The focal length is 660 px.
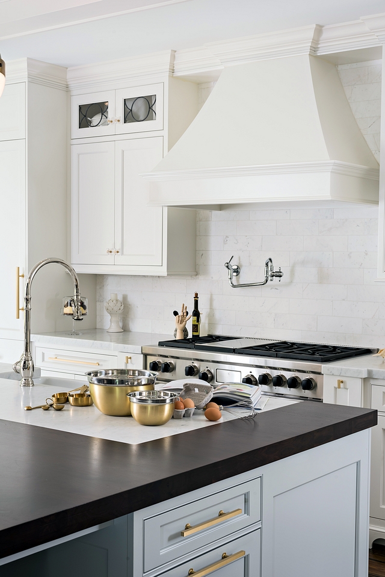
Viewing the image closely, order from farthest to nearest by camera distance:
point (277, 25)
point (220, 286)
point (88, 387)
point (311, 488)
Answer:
1. point (220, 286)
2. point (277, 25)
3. point (88, 387)
4. point (311, 488)

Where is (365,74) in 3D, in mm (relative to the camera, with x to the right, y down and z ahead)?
(1079, -1336, 4094)

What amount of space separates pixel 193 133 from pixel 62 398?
2.36 metres

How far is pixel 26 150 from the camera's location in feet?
16.1

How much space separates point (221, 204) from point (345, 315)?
1071 mm

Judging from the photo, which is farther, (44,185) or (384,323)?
(44,185)

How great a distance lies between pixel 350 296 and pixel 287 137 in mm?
1101

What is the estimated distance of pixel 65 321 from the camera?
17.2ft

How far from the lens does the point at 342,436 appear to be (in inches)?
86.1

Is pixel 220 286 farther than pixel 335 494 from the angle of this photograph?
Yes

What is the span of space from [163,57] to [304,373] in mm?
2422

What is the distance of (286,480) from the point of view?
2.00m

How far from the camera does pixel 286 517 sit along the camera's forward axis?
6.63 feet

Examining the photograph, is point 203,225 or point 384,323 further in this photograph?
point 203,225

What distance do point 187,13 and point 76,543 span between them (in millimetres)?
3064

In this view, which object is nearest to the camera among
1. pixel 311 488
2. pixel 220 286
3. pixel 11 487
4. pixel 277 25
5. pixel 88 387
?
pixel 11 487

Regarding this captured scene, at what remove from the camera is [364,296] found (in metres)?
4.13

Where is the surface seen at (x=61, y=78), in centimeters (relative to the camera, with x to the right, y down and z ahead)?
(-102, -162, 507)

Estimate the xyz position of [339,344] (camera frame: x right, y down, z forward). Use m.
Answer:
(0.95, 0.36, 4.23)

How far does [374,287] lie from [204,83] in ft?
6.51

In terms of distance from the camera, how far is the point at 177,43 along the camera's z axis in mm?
4355

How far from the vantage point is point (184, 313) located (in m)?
4.63

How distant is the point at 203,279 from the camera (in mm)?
4891
